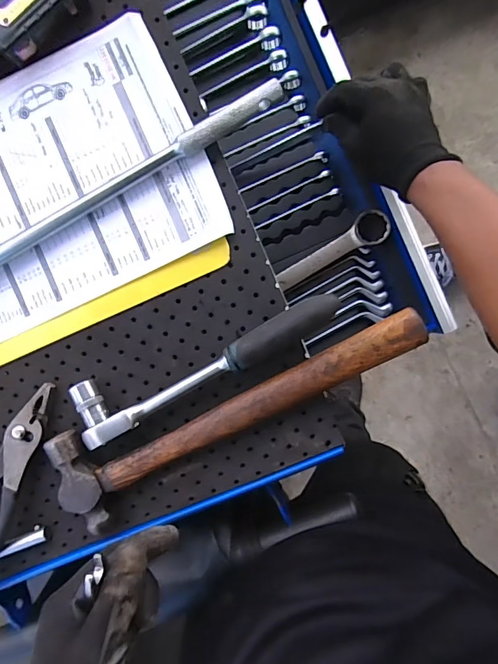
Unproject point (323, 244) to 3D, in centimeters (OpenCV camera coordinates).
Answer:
(9.1, -10.8, 52.2)

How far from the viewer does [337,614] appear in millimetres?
277

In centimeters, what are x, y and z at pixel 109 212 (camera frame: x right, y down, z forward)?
(-12.4, -10.6, 37.9)

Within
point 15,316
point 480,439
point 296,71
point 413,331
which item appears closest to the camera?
point 413,331

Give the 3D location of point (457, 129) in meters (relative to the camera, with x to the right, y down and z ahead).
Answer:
(0.630, -0.615, 1.293)

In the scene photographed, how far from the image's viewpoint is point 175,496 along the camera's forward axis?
0.385 meters

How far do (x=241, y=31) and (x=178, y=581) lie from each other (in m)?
0.620

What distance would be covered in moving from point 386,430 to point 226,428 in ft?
3.397

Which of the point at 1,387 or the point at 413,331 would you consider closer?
the point at 413,331

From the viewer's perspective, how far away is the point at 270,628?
280mm

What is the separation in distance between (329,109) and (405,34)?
3.600ft

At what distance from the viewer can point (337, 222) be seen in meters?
0.524

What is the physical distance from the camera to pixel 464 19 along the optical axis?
1.207 m

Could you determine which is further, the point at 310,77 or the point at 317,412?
the point at 310,77

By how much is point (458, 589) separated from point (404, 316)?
0.643ft

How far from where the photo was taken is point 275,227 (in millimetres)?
530

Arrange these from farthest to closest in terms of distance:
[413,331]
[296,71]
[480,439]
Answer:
1. [480,439]
2. [296,71]
3. [413,331]

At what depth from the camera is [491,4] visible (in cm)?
117.3

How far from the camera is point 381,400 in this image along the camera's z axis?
1281mm

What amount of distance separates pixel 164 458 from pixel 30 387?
0.142 m

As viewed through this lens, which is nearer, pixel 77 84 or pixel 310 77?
pixel 77 84

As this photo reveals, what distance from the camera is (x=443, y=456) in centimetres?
128.0

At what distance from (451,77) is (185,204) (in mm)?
1271
